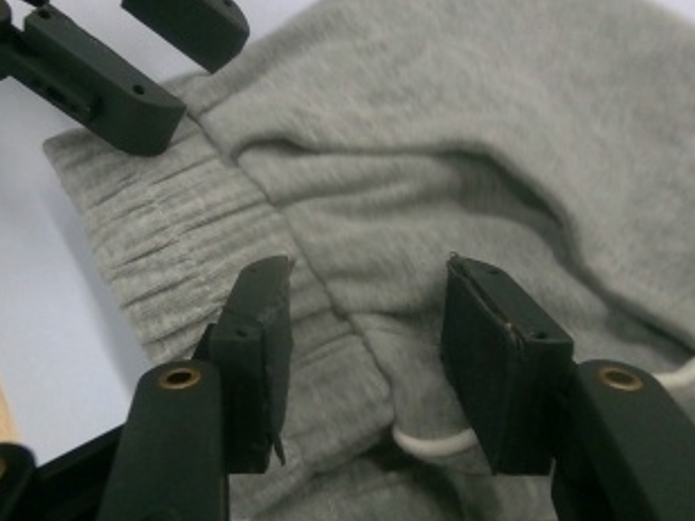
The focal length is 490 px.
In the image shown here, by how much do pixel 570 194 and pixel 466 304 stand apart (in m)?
0.058

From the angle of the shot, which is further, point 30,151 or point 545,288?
point 30,151

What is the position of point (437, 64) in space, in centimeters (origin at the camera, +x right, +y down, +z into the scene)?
(2.8, -6.3, 15.7)

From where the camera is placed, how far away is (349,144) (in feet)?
0.438

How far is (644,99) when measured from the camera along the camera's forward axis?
0.164m

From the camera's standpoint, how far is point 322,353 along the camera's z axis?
0.359ft

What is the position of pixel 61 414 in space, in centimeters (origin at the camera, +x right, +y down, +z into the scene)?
(-8.4, 4.5, 13.9)

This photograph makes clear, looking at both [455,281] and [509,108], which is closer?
[455,281]

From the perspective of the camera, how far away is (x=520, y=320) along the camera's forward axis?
0.256ft

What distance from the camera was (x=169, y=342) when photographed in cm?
11.0

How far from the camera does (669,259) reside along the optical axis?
12.9 centimetres

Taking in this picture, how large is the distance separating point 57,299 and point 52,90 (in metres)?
0.069

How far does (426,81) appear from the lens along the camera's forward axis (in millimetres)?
152

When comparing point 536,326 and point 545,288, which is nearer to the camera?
point 536,326

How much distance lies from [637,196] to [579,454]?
0.330ft

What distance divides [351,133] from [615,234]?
0.074 meters

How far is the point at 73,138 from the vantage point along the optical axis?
0.153 metres

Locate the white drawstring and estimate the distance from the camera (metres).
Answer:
(432, 443), 0.093 metres
